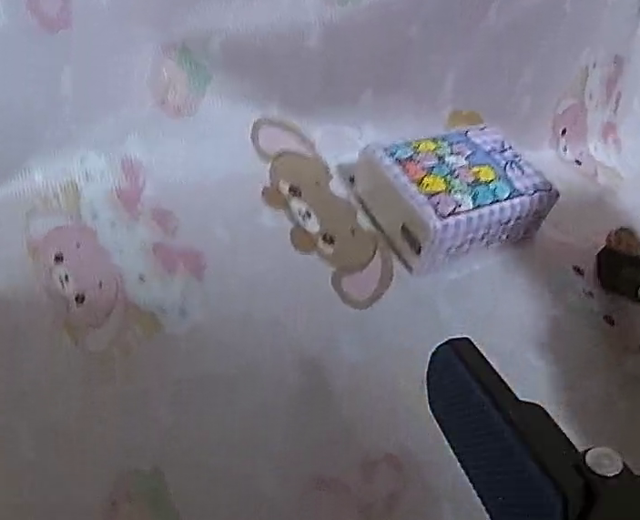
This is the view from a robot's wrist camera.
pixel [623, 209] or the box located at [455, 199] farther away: Pixel [623, 209]
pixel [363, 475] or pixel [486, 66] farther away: Pixel [486, 66]
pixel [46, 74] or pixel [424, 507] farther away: Pixel [46, 74]
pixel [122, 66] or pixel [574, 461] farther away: Pixel [122, 66]
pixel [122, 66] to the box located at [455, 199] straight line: 141 mm
